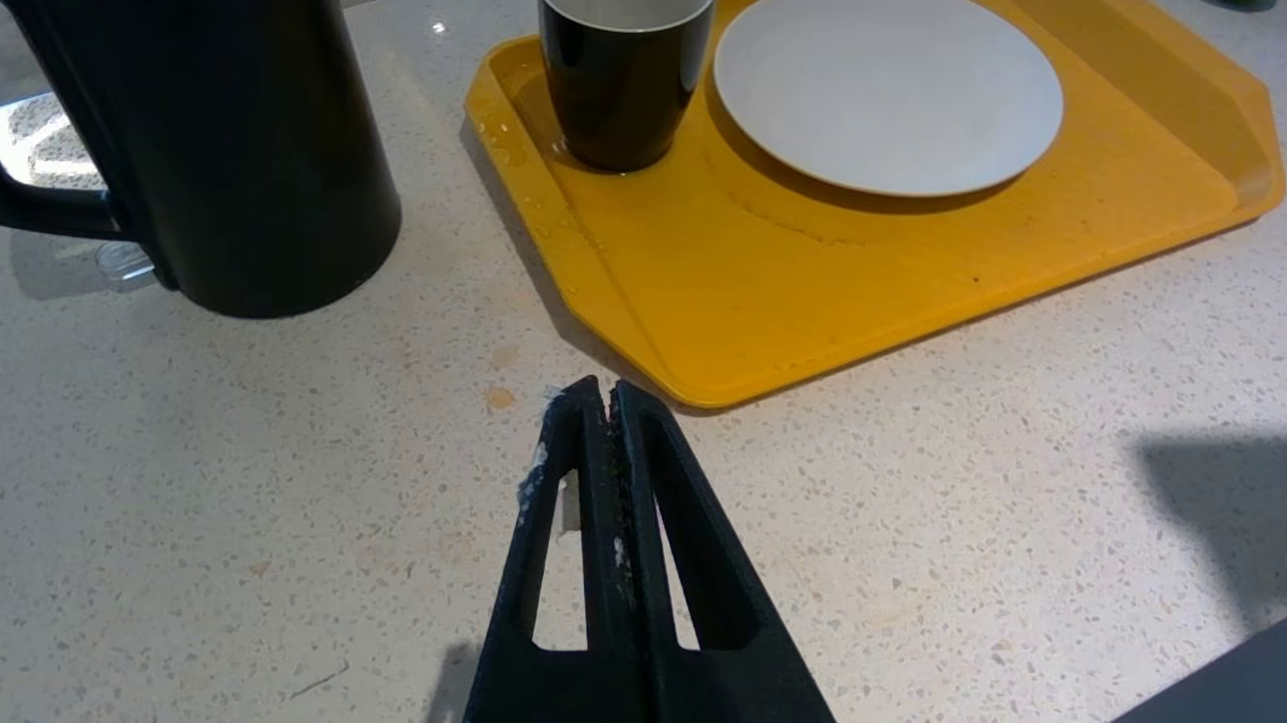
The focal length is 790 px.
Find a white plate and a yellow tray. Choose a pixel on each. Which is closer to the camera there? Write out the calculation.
White plate: pixel (890, 90), depth ≈ 47.5 cm
Yellow tray: pixel (750, 275), depth ≈ 41.9 cm
Depths: 41.9 < 47.5
Closer: yellow tray
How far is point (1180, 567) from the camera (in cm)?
33.3
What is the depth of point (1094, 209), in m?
0.436
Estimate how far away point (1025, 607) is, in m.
0.327
